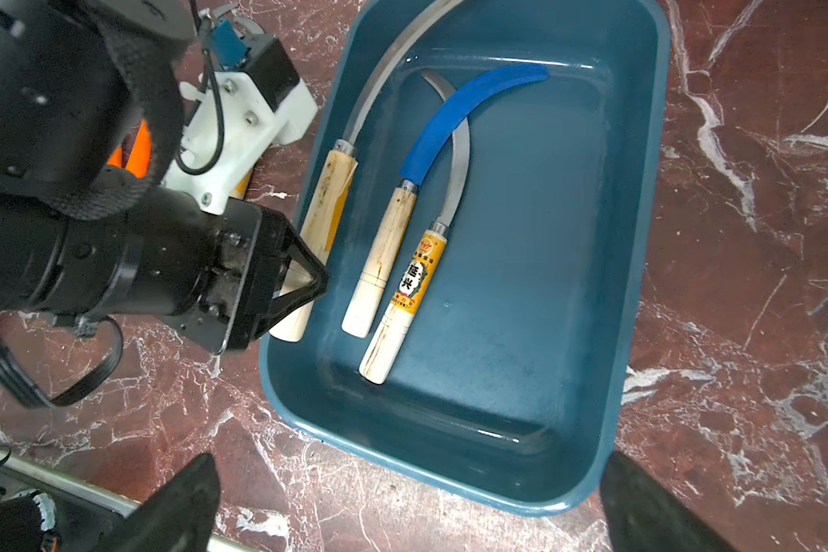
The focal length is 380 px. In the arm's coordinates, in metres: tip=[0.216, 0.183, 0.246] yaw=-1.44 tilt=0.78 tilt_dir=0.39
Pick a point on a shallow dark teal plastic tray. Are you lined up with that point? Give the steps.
Shallow dark teal plastic tray: pixel (490, 416)
Going straight down, the gripper lands at: (478, 404)
Gap right in the image: about 0.009 m
Gap up in the image: about -0.008 m
Image right, in the arm's axes = (cos(yaw), sin(yaw)) = (cos(-1.44), sin(-1.44)) = (0.130, -0.991)
Image up, in the arm's axes = (-sin(yaw), cos(yaw)) = (0.991, 0.130)
Move = gap right * image right + gap up * image up = 0.009 * (0.130, -0.991) + (-0.008) * (0.991, 0.130) = (-0.007, -0.010) m
Goal = tip + move = (0.216, 0.183) + (-0.007, -0.010) = (0.209, 0.173) m
Distance to move = sqrt((-0.007)^2 + (-0.010)^2) = 0.012 m
Lined up (within 0.02 m)? 0.012 < 0.02, so yes
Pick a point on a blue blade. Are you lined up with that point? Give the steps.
Blue blade: pixel (524, 72)
Going straight down, the gripper lands at: (478, 404)
Gap right in the image: about 0.056 m
Gap up in the image: about 0.272 m
Image right, in the arm's axes = (cos(yaw), sin(yaw)) = (cos(-1.44), sin(-1.44)) = (0.130, -0.991)
Image up, in the arm's axes = (-sin(yaw), cos(yaw)) = (0.991, 0.130)
Move = gap right * image right + gap up * image up = 0.056 * (0.130, -0.991) + 0.272 * (0.991, 0.130) = (0.277, -0.020) m
Goal = tip + move = (0.216, 0.183) + (0.277, -0.020) = (0.493, 0.163) m
Distance to move = sqrt(0.277^2 + (-0.020)^2) = 0.278 m
Lined up (within 0.02 m)? 0.278 >= 0.02, so no
